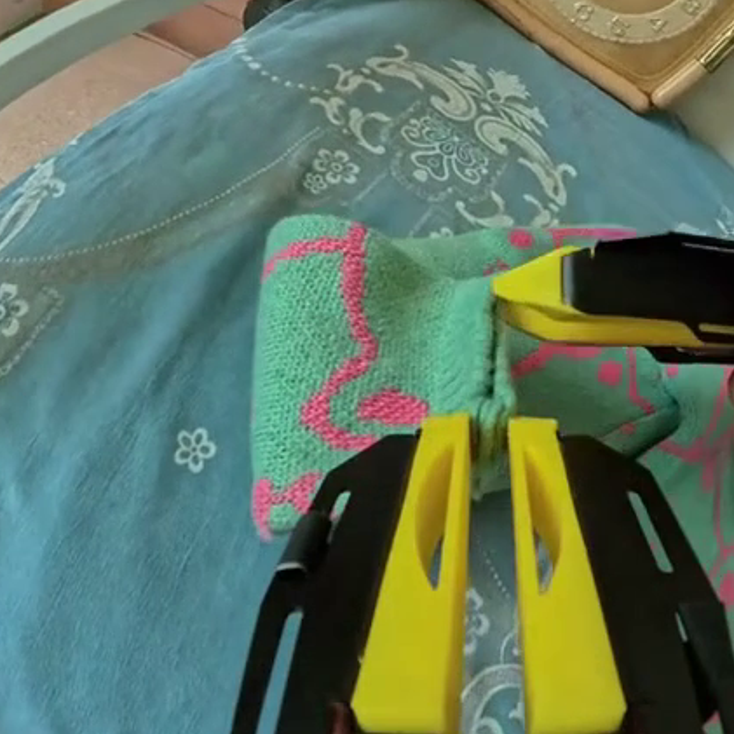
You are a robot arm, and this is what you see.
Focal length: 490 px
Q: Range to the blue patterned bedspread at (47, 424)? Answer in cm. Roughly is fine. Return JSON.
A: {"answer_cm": 29}
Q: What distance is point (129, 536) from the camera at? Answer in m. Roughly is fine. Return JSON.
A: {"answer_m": 0.27}
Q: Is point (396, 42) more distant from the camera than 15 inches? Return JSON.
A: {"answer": true}
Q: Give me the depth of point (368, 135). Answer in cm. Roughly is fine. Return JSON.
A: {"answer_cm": 47}
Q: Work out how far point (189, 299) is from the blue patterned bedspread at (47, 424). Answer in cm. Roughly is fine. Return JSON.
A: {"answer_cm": 13}
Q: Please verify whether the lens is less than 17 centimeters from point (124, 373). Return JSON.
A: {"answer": false}
